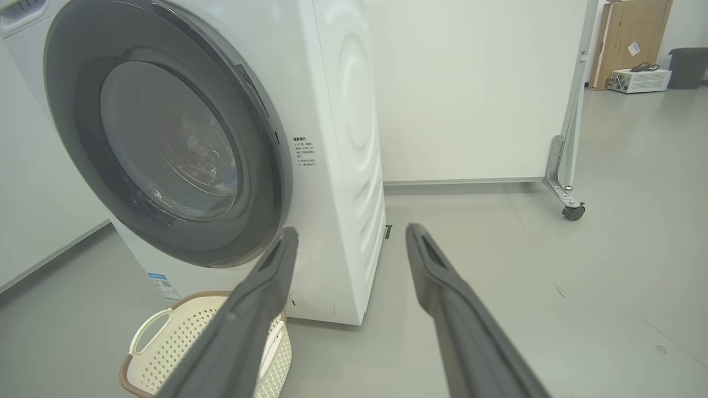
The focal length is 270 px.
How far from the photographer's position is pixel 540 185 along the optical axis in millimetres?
1105

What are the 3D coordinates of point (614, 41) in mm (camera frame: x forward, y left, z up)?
(2011, -2023, 1204)

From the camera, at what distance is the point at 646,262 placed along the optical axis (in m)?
0.689

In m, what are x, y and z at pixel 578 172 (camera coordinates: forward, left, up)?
(1.150, -0.967, 0.106)

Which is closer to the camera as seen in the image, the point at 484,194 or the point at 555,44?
the point at 555,44

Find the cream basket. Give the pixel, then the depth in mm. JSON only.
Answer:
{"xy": [160, 342], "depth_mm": 571}

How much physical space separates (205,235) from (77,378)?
0.548 metres

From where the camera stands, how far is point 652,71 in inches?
78.48

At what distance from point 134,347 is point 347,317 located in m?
0.428

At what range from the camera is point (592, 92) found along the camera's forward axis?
7.561 ft

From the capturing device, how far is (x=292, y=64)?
0.367 metres

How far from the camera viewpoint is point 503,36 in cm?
83.4

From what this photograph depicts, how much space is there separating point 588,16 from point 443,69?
43.3cm

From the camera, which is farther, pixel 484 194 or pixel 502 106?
pixel 484 194

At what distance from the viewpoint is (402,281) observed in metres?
0.761

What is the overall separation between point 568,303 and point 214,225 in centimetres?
81.2

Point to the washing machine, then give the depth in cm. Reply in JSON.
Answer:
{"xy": [349, 137], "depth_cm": 52.1}

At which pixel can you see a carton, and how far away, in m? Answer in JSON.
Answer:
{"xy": [628, 38], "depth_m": 1.983}

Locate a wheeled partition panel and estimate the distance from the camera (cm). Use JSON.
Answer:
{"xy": [470, 88], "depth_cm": 92.0}

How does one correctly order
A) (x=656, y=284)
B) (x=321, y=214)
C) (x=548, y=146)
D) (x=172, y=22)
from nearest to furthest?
(x=172, y=22), (x=321, y=214), (x=656, y=284), (x=548, y=146)

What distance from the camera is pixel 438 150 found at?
40.98 inches
